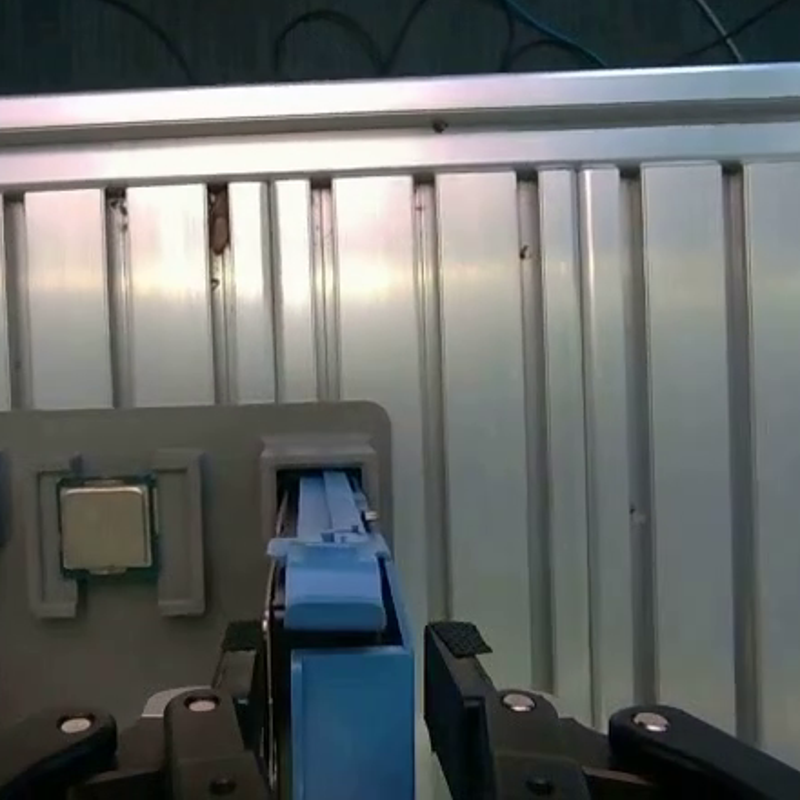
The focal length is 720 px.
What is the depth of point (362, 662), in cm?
11.9
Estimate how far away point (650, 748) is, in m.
0.104
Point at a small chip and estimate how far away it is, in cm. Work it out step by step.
Location: (104, 513)
Edge pixels: (104, 483), (107, 573)
Size in the image = √((107 - 104)² + (573 - 483)²) = 90 px
True size ≈ 3.3 cm
Distance from the camera = focal length · true size / size in the image = 720 · 3.3 / 90 = 26.4 cm
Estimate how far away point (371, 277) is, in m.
0.279
